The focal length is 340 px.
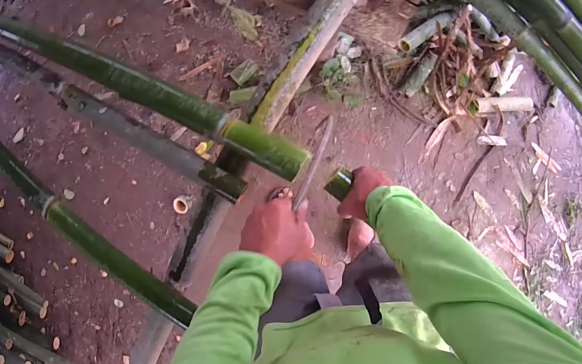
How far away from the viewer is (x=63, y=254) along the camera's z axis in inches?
47.10

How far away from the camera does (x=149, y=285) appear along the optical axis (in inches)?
22.83

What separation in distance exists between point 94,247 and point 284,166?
1.294 ft

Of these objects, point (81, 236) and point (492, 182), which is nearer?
point (81, 236)

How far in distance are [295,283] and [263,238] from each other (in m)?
0.33

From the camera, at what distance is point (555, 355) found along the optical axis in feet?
0.54

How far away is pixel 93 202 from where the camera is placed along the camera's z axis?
1.21 metres

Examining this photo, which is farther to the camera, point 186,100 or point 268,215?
point 186,100

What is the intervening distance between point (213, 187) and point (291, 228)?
169mm

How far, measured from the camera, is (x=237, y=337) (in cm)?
33.0

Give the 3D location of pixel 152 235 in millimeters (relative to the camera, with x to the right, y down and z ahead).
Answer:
(-529, 189, 1200)

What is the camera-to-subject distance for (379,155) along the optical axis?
1.19 metres

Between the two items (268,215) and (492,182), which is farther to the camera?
(492,182)

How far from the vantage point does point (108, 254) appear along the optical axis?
0.57 meters

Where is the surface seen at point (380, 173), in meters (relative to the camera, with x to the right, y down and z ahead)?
(0.149, -0.015, 0.555)

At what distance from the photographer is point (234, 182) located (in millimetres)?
559

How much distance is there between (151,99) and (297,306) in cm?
44.6

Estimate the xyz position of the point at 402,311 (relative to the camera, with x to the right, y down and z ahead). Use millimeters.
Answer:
(180, 207, 497)

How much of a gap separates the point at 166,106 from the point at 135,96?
2.60 inches

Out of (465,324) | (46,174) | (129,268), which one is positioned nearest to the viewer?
(465,324)

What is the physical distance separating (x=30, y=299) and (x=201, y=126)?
3.749ft

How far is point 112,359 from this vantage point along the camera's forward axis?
1.19m

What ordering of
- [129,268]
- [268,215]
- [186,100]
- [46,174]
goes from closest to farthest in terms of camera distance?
[268,215] → [186,100] → [129,268] → [46,174]
